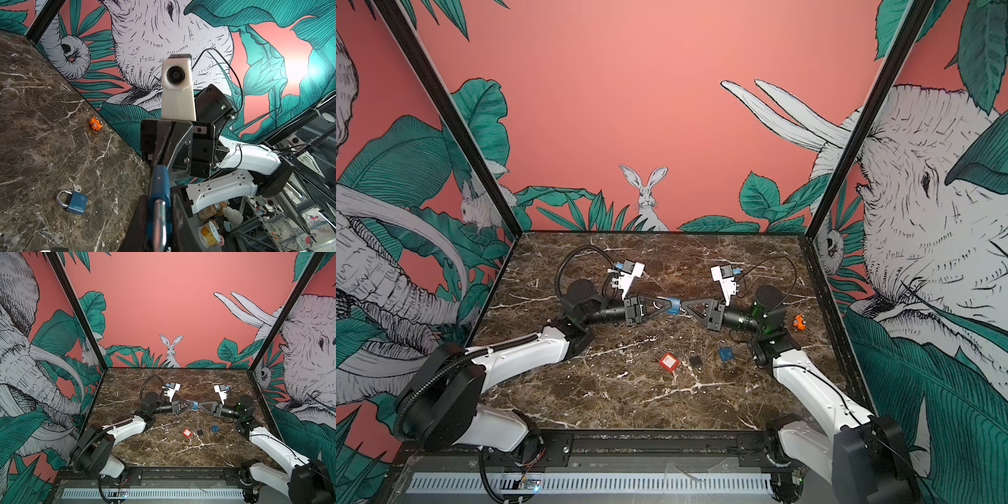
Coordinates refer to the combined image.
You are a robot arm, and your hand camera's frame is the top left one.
camera-to-blue metal padlock seen at <159, 189> distance: 3.3 in
point <87, 79> distance from viewpoint: 24.1 in
distance between the blue metal padlock seen at <159, 189> and point <161, 157>: 1.9 in
point <149, 83> observed depth: 24.5 in
depth at point <188, 61>: 6.3 in
point <161, 157> depth (from camera): 5.1 in
sensor-to-point <253, 44> distance: 22.6 in
more remote of point <83, 147> and point <144, 175>: point <144, 175>
